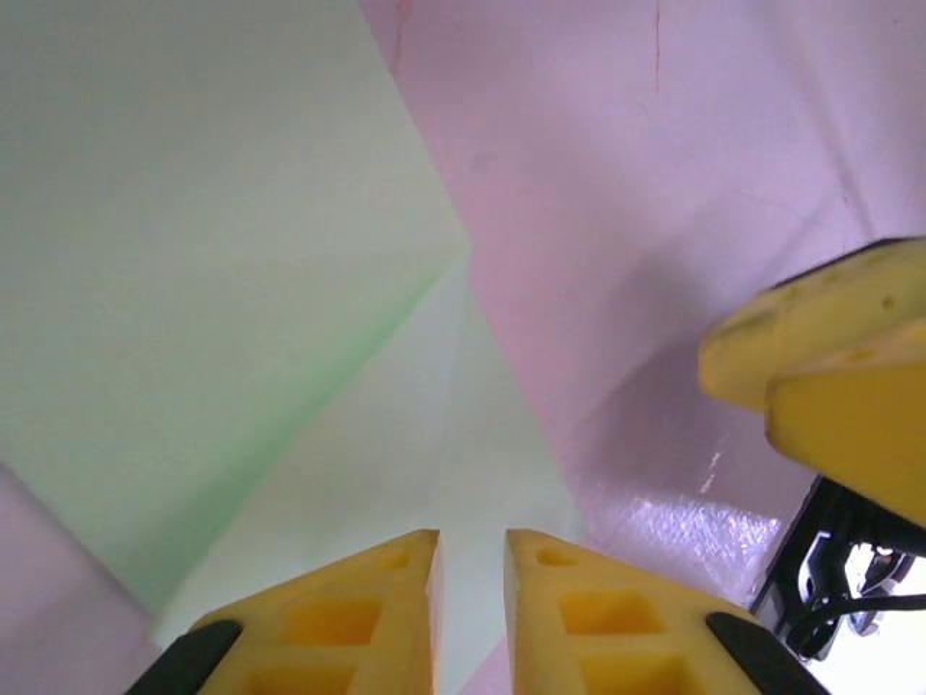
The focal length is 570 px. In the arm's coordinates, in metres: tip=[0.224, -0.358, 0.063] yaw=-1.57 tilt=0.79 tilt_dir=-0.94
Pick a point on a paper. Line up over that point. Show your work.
Paper: pixel (219, 290)
Where the gripper would land: (341, 497)
Error right in the image ≈ -0.027 m
Error up in the image ≈ 0.046 m
Image right, in the arm's axes = (cos(yaw), sin(yaw)) = (cos(-1.57), sin(-1.57)) = (0.001, -1.000)
Image up, in the arm's axes = (-sin(yaw), cos(yaw)) = (1.000, 0.001)
Move = error right · image right + error up · image up = -0.027 · (0.001, -1.000) + 0.046 · (1.000, 0.001) = (0.046, 0.027) m
New position = tip + move = (0.224, -0.358) + (0.046, 0.027) = (0.270, -0.331) m
Distance to move = √(0.046² + 0.027²) = 0.053 m
Lined up before the move (within 0.02 m)? 0.053 ≥ 0.02, so no
